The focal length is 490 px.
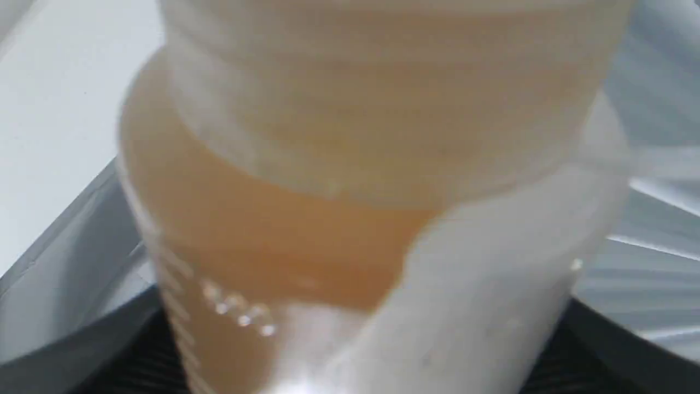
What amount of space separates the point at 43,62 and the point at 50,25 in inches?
1.15

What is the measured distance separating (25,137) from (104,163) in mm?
108

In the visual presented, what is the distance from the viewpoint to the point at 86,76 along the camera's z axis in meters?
0.341

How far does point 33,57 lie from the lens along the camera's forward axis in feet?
0.966

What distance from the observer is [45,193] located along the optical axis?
1.395 feet

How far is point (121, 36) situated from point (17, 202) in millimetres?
180

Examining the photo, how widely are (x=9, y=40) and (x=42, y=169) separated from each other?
0.151m

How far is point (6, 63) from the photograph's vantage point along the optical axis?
0.932 ft

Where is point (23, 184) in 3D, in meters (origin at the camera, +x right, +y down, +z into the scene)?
(-0.260, -0.001, 0.390)

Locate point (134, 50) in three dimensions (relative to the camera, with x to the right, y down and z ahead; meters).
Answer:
(-0.156, -0.098, 0.355)

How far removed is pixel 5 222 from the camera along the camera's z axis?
1.376 feet

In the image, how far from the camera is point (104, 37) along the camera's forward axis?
32.3 cm

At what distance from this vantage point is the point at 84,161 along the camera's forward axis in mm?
429

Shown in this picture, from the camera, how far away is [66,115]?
360 millimetres

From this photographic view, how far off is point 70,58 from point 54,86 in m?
0.025

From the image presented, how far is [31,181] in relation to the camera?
396 mm

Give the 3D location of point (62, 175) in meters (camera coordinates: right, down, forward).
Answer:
(-0.247, -0.008, 0.423)
